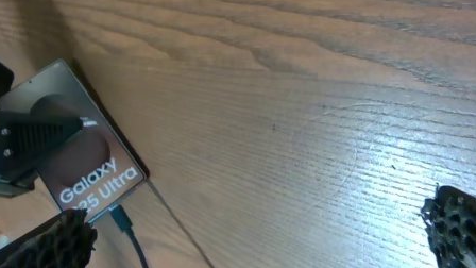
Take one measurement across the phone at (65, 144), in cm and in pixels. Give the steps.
Real size ≈ 7.5 cm
Opposite edges: (38, 165), (106, 116)
Size in pixels = √((106 - 38)² + (165 - 116)²) = 84 px
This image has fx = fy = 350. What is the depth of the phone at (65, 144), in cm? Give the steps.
Depth = focal length × real size / size in pixels = 350 × 7.5 / 84 = 31.2 cm
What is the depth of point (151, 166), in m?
0.315
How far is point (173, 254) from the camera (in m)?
0.331
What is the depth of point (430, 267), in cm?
8.3
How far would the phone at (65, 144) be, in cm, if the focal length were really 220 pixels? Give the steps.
Depth = focal length × real size / size in pixels = 220 × 7.5 / 84 = 19.6 cm
